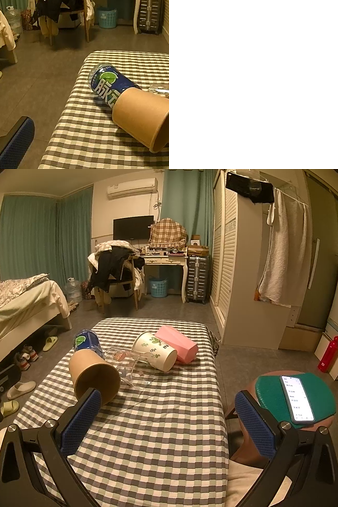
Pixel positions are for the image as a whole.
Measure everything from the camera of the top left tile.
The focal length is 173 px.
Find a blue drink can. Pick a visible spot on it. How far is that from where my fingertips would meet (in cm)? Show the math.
Where the fingertips would meet: at (104, 114), depth ≈ 13.1 cm
Blue drink can: at (108, 83), depth ≈ 31.6 cm
Forward = object depth - fingertip depth = 31.6 - 13.1 = 18.5 cm
Right of the fingertips ≈ 0.8 cm
Down from the fingertips ≈ -0.8 cm
Total distance = √(forward² + right² + down²) = √(18.5² + 0.8² + (-0.8)²) = 18.5 cm
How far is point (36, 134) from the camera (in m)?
0.875
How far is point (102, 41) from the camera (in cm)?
211.2
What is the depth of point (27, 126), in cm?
9.6
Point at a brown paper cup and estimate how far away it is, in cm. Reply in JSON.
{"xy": [146, 117], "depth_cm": 22.7}
